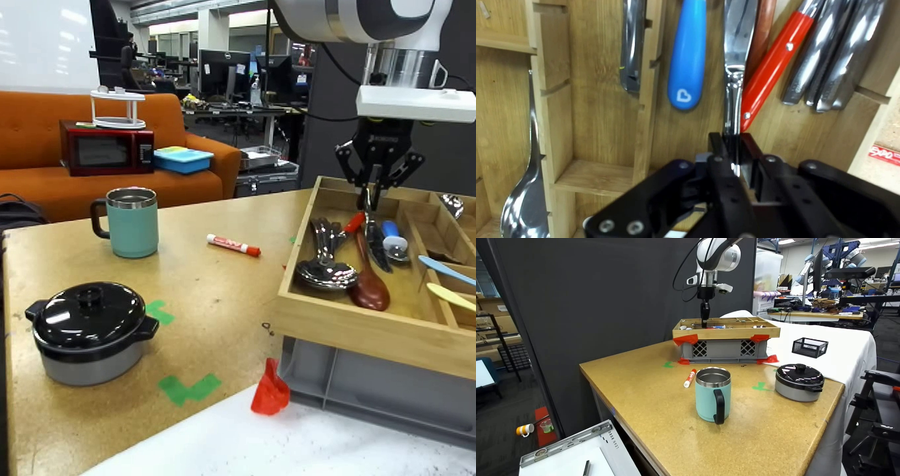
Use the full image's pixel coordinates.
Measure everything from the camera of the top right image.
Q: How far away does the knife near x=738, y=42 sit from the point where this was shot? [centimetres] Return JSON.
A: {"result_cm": 14.9}
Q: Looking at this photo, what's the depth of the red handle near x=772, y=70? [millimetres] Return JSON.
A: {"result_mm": 156}
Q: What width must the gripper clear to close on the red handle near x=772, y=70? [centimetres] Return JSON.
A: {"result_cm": 1.5}
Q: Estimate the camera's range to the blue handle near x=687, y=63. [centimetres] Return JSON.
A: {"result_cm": 15.6}
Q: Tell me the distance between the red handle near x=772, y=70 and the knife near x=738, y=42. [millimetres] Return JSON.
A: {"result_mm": 29}
